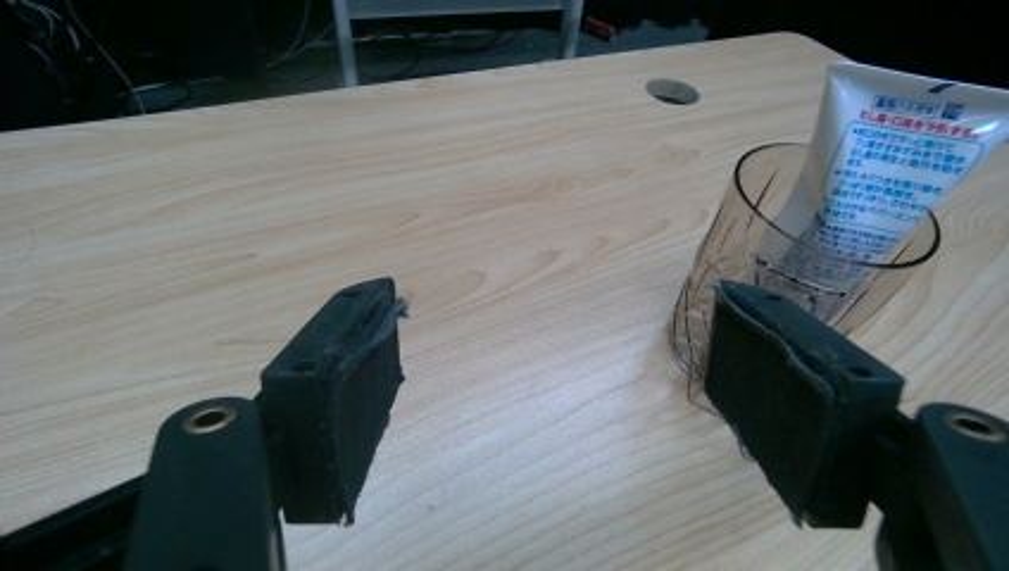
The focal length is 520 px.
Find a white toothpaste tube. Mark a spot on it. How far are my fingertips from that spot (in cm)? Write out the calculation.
Where the fingertips would meet: pixel (548, 320), depth ~ 11.4 cm
White toothpaste tube: pixel (910, 129), depth ~ 16.2 cm
Ahead = object depth - fingertip depth = 16.2 - 11.4 = 4.8 cm
Right of the fingertips ~ 11.8 cm
Down from the fingertips ~ -5.7 cm
Distance = sqrt(ahead**2 + right**2 + down**2) = sqrt(4.8**2 + 11.8**2 + (-5.7)**2) = 14.0 cm
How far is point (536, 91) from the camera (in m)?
0.450
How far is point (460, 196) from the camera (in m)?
0.345
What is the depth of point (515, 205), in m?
0.343
